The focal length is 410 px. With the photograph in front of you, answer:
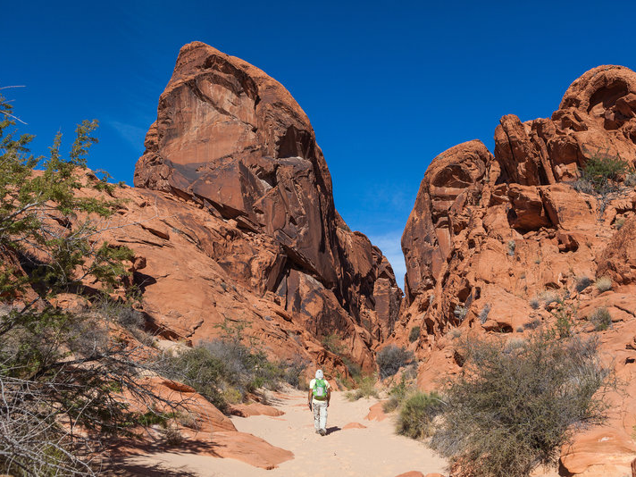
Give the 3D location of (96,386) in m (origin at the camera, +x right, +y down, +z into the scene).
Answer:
(-2.48, 1.65, 4.69)

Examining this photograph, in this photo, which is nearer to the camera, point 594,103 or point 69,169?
point 69,169

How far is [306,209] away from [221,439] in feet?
104

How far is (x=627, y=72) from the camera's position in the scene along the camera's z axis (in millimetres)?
17717

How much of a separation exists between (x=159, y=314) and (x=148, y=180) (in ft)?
56.1

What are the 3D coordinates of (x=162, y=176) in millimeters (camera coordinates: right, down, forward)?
(-12443, -4962, 33397)

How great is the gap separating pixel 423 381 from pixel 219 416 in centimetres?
672

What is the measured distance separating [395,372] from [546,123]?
46.4 feet

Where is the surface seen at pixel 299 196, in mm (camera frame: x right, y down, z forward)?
(-1654, -3781, 37662)

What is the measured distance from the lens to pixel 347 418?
42.9 ft

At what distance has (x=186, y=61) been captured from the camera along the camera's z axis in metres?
39.4

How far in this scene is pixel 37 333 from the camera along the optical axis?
16.4 feet

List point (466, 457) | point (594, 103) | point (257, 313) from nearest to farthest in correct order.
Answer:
1. point (466, 457)
2. point (594, 103)
3. point (257, 313)

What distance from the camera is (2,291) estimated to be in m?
5.32

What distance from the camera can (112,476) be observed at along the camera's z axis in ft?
14.4

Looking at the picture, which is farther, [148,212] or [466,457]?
[148,212]

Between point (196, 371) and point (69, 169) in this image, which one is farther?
point (196, 371)

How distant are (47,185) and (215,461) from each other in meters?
4.34

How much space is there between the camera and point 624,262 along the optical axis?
1096cm

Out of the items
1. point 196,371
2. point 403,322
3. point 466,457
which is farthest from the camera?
point 403,322

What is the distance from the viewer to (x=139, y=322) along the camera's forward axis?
17.2m

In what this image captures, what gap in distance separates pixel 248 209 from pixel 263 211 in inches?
56.3

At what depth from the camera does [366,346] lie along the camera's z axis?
40.9 metres
